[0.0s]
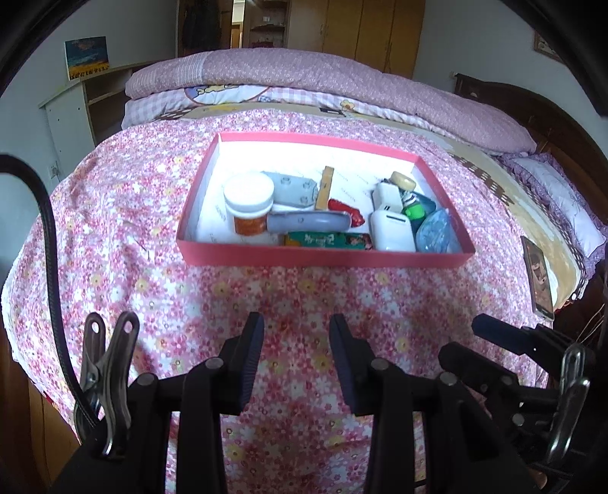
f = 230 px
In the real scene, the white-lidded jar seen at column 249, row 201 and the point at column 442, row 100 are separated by 103.9 centimeters, point to point.
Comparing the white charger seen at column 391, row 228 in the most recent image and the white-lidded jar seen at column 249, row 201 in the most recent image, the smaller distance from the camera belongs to the white-lidded jar.
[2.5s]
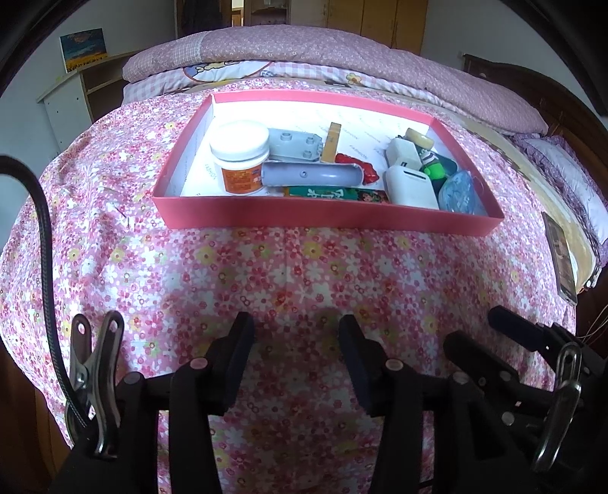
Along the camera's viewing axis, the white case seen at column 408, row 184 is 15.7 centimeters out.
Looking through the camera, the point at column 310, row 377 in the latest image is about 11.0 centimeters away.
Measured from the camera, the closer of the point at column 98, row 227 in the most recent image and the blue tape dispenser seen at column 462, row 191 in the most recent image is the point at column 98, row 227 in the most recent image.
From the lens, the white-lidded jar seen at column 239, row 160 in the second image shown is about 13.7 centimeters away.
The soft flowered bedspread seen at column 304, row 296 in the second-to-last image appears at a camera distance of 17.6 centimeters.
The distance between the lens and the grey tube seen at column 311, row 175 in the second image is 15.9 centimeters.
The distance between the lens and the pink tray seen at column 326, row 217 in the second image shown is 14.3 centimeters.
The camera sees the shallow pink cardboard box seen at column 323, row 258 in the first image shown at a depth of 17.8 centimeters.
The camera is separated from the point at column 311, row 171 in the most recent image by 15.8 centimeters.
